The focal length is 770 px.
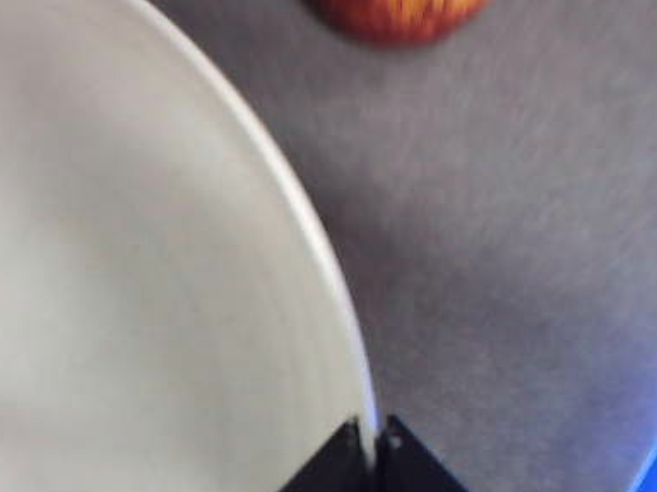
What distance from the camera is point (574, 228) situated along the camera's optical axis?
0.827 feet

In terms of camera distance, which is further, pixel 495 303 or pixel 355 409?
pixel 495 303

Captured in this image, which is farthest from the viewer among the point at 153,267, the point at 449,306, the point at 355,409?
the point at 449,306

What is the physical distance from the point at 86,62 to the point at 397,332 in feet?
0.456

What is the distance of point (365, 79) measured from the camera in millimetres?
266

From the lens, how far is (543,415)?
245 millimetres

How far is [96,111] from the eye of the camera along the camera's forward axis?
0.153 metres

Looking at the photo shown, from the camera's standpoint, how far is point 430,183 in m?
0.258

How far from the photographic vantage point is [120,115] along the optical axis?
15.1 cm

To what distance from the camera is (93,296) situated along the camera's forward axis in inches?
6.60

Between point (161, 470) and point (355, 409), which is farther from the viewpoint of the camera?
point (161, 470)

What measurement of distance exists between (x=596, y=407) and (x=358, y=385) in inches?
5.61

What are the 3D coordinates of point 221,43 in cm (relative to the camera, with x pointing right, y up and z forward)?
(-3.7, 7.0, 27.5)

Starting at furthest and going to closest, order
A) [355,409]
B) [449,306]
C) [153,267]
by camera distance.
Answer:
[449,306], [153,267], [355,409]

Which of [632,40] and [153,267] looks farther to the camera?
[632,40]

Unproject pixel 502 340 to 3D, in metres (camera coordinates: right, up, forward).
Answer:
(0.057, -0.031, 0.249)

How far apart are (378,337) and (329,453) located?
0.468ft

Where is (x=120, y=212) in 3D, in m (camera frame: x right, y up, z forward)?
(-0.042, 0.007, 0.160)

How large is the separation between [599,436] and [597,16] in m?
0.140

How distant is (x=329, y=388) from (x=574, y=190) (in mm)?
144

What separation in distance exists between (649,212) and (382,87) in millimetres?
98

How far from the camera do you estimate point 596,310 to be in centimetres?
24.8

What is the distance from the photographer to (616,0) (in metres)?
0.262
